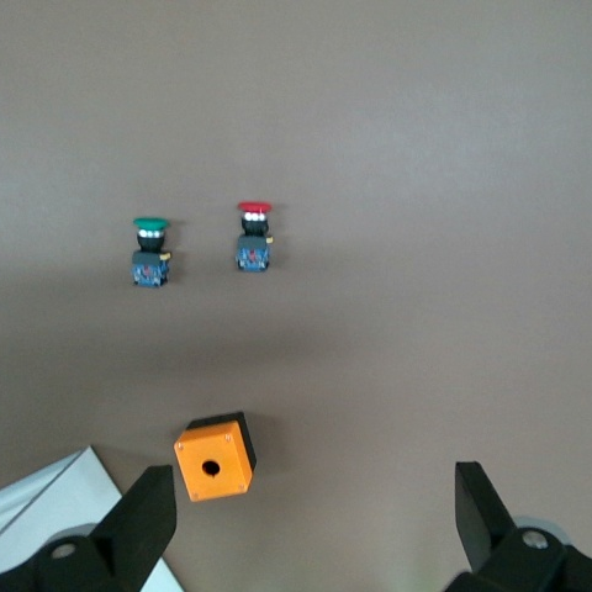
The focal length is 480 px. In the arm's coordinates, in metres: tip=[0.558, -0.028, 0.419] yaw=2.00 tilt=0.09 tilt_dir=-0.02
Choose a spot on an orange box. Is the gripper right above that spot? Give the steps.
Orange box: at (213, 449)
Where the gripper would land: (348, 278)
Gap right in the picture ≈ -0.160 m
Gap up in the picture ≈ -0.193 m
Picture right, in the arm's axes = (cos(yaw), sin(yaw)) = (cos(2.00), sin(2.00)) = (-0.416, 0.909)
Picture up, in the arm's axes = (-sin(yaw), cos(yaw)) = (-0.909, -0.416)
Move = gap right × picture right + gap up × picture up = -0.160 × (-0.416, 0.909) + (-0.193) × (-0.909, -0.416) = (0.242, -0.065) m
Target = tip + move = (0.558, -0.028) + (0.242, -0.065) = (0.800, -0.093) m
Distance to move = √(0.242² + (-0.065)²) = 0.251 m
Lined up (within 0.02 m)? 0.251 ≥ 0.02, so no
